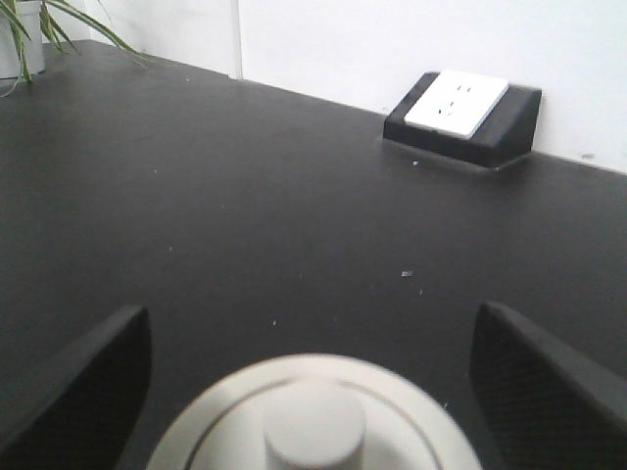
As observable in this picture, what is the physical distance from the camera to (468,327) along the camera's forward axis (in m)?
0.28

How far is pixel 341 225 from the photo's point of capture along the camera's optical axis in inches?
15.64

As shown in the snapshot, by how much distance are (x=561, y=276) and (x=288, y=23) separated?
617 mm

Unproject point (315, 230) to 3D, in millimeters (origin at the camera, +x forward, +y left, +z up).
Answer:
(389, -3, -9)

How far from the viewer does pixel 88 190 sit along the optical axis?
18.21 inches

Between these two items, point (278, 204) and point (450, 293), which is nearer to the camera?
point (450, 293)

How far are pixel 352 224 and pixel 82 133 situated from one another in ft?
1.35

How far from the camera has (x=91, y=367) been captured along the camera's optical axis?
8.4 centimetres

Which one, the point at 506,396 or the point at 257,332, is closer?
the point at 506,396

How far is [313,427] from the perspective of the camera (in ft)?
0.33

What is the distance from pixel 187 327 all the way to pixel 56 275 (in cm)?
11.7

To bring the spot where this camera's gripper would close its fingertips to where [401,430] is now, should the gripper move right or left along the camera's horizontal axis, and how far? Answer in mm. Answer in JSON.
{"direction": "right", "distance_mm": 22}

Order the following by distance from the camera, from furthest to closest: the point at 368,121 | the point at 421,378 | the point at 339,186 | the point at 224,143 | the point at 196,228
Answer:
the point at 368,121 > the point at 224,143 > the point at 339,186 > the point at 196,228 > the point at 421,378

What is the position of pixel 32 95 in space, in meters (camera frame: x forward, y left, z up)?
(0.807, 0.461, 0.205)

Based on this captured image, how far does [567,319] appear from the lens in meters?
0.29

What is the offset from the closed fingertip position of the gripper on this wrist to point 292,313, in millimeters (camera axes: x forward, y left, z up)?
(174, 12, -28)

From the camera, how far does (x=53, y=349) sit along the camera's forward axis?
0.27m

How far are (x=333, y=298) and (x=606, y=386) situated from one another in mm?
231

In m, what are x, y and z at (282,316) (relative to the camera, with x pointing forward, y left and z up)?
(0.291, 0.018, -0.059)

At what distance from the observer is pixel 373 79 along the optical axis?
696 millimetres

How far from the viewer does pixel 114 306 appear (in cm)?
30.2

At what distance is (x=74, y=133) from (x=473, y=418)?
22.97 inches

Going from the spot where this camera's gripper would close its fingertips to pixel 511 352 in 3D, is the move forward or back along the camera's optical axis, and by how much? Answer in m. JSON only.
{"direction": "back", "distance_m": 0.022}

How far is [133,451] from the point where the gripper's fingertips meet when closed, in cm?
13.5

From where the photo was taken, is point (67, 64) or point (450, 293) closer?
point (450, 293)

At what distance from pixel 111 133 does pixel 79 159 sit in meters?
0.10

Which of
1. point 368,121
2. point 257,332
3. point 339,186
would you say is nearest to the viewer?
point 257,332
